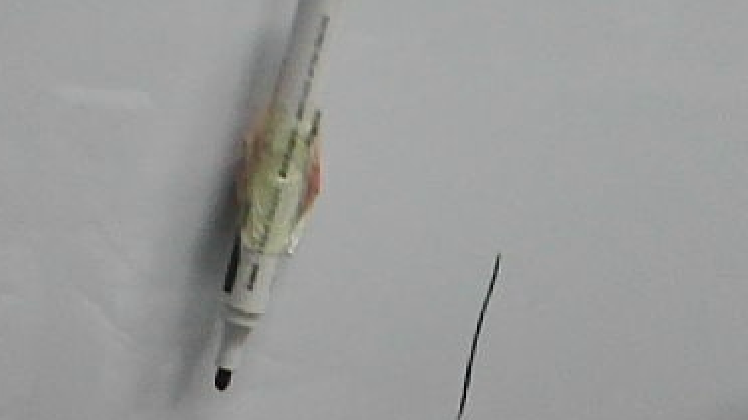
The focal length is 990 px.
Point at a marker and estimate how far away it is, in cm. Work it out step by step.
Position in the image: (278, 185)
Opposite edges: (246, 151), (319, 165)
Size in pixels = √((319 - 246)² + (165 - 151)²) = 74 px
True size ≈ 2.2 cm
Distance from the camera = focal length · true size / size in pixels = 990 · 2.2 / 74 = 29.4 cm
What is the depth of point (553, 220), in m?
0.385
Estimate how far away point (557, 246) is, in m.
0.391
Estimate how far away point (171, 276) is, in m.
0.299
